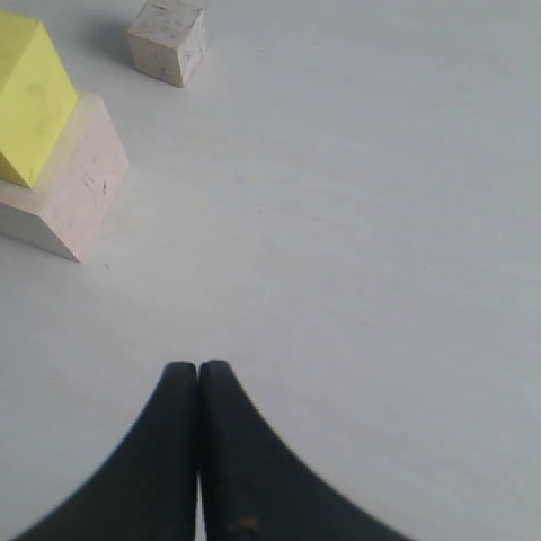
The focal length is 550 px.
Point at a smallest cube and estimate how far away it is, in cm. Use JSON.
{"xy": [166, 34], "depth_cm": 37.5}
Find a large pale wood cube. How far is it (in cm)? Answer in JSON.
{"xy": [55, 216], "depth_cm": 31.1}
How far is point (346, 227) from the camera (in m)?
0.357
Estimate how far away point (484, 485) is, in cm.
29.7
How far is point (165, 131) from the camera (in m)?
0.397
